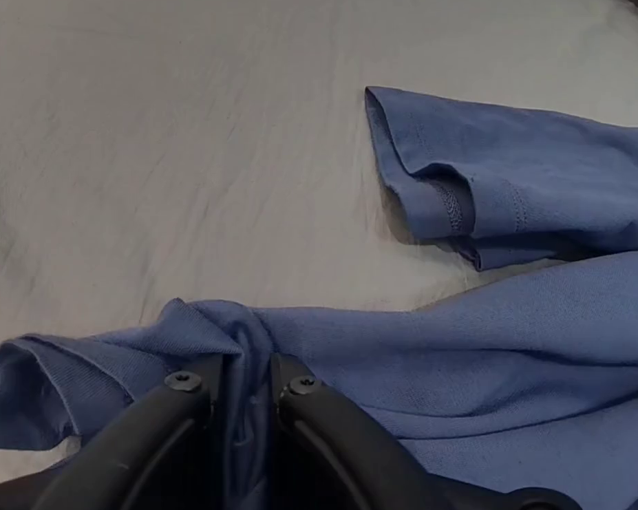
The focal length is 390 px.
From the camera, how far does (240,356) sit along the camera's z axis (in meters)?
0.109

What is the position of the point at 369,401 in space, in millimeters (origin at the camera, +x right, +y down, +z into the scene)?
(17, 48, 123)

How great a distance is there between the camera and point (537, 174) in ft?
0.596

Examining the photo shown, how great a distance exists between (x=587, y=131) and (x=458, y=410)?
205 mm

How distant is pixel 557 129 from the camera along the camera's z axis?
0.211 meters

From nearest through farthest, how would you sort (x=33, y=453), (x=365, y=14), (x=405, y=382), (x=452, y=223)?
1. (x=33, y=453)
2. (x=405, y=382)
3. (x=452, y=223)
4. (x=365, y=14)

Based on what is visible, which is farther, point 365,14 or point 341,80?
point 365,14

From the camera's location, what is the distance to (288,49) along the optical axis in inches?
8.20

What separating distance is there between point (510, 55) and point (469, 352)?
0.839ft

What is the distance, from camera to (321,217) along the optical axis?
14.9 centimetres

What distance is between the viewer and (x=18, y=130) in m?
0.140

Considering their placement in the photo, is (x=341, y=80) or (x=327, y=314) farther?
(x=341, y=80)

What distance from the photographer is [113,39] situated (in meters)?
0.189

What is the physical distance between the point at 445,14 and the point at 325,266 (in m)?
0.279

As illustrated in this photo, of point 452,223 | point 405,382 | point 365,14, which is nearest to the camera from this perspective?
point 405,382

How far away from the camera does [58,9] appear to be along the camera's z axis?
0.201 m

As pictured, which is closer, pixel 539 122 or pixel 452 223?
pixel 452 223

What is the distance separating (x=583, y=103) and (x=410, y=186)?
0.217m

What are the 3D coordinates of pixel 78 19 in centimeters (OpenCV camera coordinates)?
(-16.0, -15.7, 19.6)

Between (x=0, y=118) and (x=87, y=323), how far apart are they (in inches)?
4.94

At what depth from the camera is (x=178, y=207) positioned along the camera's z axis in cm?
13.8

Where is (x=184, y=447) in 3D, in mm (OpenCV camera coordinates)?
(-26, 41, 72)

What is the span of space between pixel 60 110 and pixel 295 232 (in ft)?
0.428
